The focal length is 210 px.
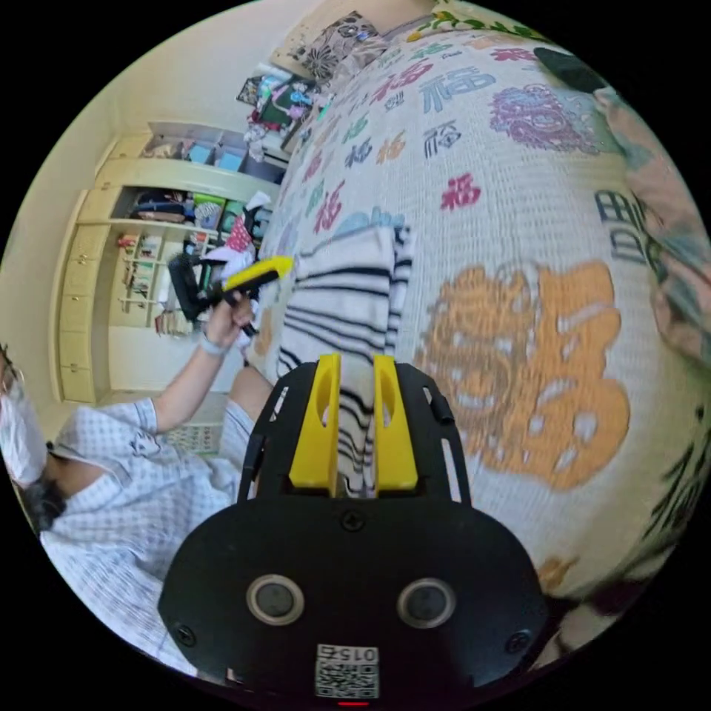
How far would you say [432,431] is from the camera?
0.244 ft

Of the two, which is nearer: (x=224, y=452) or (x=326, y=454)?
(x=326, y=454)

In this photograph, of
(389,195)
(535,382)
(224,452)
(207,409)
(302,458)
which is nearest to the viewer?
(302,458)

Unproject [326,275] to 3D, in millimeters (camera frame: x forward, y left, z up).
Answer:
(313, 47, 136)

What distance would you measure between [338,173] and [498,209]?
358 millimetres

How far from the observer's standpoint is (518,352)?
11.9cm

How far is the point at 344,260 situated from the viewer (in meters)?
0.278

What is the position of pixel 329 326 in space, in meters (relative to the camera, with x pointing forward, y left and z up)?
(0.297, 0.040, 0.051)

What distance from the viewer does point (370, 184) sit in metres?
0.244

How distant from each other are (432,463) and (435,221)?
209mm

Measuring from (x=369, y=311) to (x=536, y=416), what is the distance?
0.194 m

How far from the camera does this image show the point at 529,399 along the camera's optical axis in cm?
11.1

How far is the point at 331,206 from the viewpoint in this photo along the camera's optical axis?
0.329 meters

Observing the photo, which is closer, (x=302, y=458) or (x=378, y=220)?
(x=302, y=458)

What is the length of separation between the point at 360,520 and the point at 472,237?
20.1 cm

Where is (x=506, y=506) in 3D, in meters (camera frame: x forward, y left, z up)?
(0.109, -0.112, -0.109)

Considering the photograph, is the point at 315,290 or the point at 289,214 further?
the point at 289,214

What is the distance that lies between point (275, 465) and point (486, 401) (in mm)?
144

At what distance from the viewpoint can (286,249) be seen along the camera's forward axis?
20.01 inches

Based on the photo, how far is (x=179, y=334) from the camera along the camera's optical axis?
5.743ft

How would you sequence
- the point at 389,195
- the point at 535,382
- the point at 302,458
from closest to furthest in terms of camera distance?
1. the point at 302,458
2. the point at 535,382
3. the point at 389,195

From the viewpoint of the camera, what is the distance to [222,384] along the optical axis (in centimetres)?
250.0

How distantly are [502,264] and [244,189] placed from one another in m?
2.726
